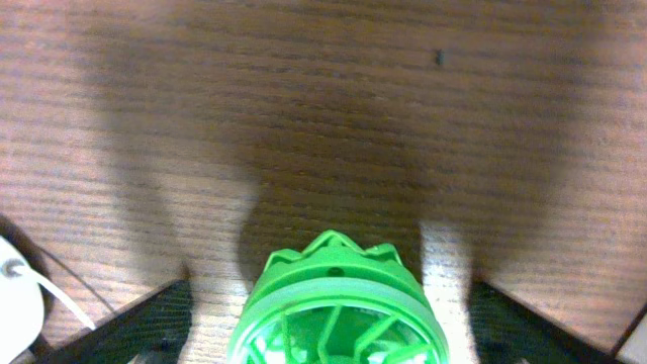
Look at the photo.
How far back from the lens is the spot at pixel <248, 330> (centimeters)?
The spot at pixel <248, 330> sits about 6.8 cm away.
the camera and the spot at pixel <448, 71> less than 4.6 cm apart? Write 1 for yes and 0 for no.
0
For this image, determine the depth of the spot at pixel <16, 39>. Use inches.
2.8 in or so.
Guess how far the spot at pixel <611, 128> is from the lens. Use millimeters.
77 mm.
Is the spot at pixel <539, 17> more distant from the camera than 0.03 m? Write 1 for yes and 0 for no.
1
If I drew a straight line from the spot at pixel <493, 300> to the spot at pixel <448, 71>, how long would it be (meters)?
It's about 0.056 m.
